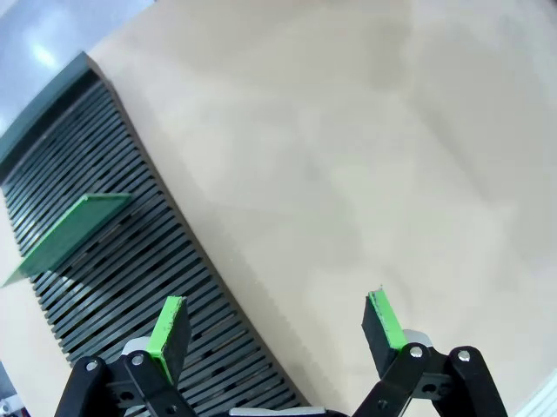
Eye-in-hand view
### From the camera, how far is the spot at pixel (x=228, y=336)?
Approximately 9 inches.

### Tell me which of the spot at pixel (x=35, y=29) and the PCB at (x=65, y=235) is more distant from the lens.
The spot at pixel (x=35, y=29).

### How far do you reckon the spot at pixel (x=364, y=148) is from the spot at pixel (x=306, y=129)?
Approximately 2 inches.

